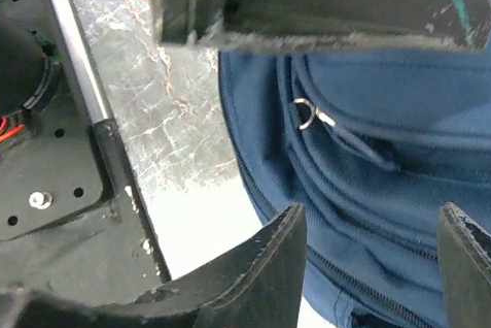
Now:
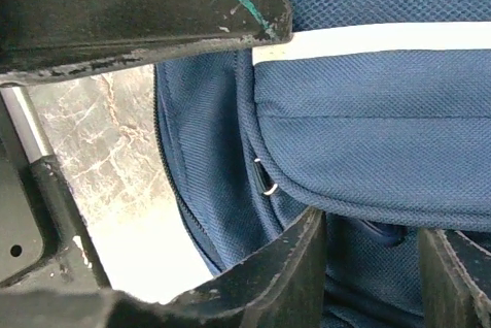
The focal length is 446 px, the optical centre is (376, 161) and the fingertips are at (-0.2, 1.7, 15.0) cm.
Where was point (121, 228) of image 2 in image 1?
[167, 183]
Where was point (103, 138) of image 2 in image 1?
[158, 109]
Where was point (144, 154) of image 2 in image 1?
[192, 124]
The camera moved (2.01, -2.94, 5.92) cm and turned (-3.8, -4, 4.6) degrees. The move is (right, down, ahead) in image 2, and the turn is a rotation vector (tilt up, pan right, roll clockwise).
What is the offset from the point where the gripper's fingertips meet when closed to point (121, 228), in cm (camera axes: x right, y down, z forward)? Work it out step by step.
Match in image 1: (167, 183)
Lens distortion: small
With the camera's turn undone = (167, 183) rotated by (3.8, 4, -4.6) degrees = (205, 168)
Parallax in x = 205 − 121 = 84 px
Pixels from centre = 205 − 376 = -171 px
Depth = (focal length × move right − pixels from centre × move ahead) / parallax = (446 × 2.01 − (-171) × 5.92) / 84 = (896.46 − (-1012.32)) / 84 = 1908.78 / 84 = 22.7 cm
Right of the camera = (x − centre x) × depth / focal length = (121 − 376) × 22.7 / 446 = -13.0 cm
Down from the camera = (y − centre y) × depth / focal length = (228 − 161) × 22.7 / 446 = 3.4 cm
From the fingertips = (right, down, depth) − fingertips = (-13.0, 3.4, 22.7) − (-0.2, 1.7, 15.0) = (-12.8, 1.7, 7.7) cm
Would closing now pinch that exact spot? no
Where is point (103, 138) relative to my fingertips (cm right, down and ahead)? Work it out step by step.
Match in image 1: (158, 109)
Lens distortion: small
With the camera's turn undone = (158, 109) rotated by (3.8, 4, -4.6) degrees = (189, 97)
Parallax in x = 189 − 103 = 86 px
Pixels from centre = 189 − 376 = -187 px
Depth = (focal length × move right − pixels from centre × move ahead) / parallax = (446 × 2.01 − (-187) × 5.92) / 86 = (896.46 − (-1107.04)) / 86 = 2003.5 / 86 = 23.3 cm
Right of the camera ≈ -14.4 cm
Down from the camera ≈ -1.2 cm
From the fingertips = (right, down, depth) − fingertips = (-14.4, -1.2, 23.3) − (-0.2, 1.7, 15.0) = (-14.2, -2.9, 8.3) cm
Would closing now pinch that exact spot? no
